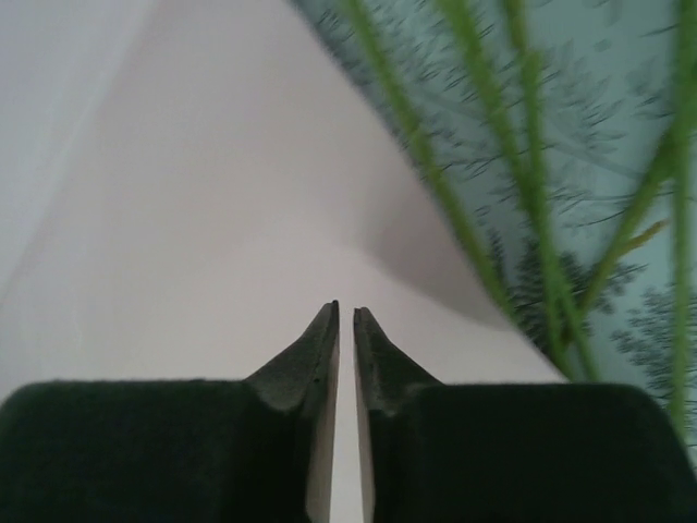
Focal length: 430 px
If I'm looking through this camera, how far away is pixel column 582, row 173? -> 14.2 cm
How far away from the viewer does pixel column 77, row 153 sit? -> 20.8 cm
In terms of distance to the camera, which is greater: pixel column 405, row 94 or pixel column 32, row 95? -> pixel column 32, row 95
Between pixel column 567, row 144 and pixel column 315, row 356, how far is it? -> 10.8 cm
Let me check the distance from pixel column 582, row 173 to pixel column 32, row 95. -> 24.2 cm
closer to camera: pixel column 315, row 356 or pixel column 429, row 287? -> pixel column 315, row 356
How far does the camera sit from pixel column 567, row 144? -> 13.9 cm
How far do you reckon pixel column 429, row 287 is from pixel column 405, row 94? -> 7.6 cm
